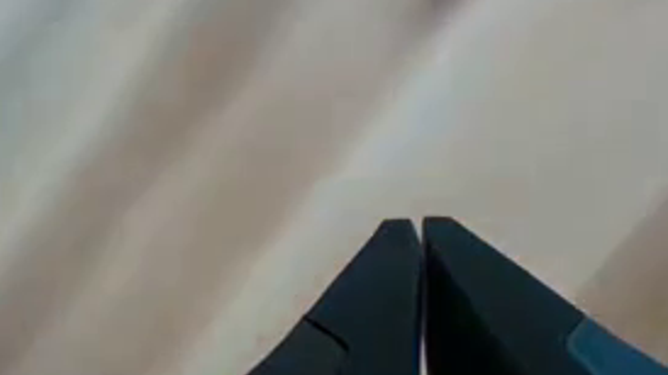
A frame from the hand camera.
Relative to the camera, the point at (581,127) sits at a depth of 251 mm.
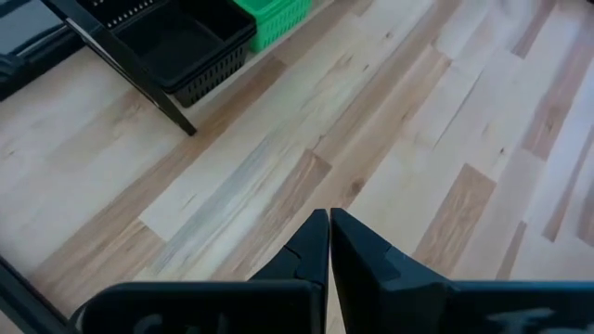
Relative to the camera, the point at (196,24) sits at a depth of 370 mm.
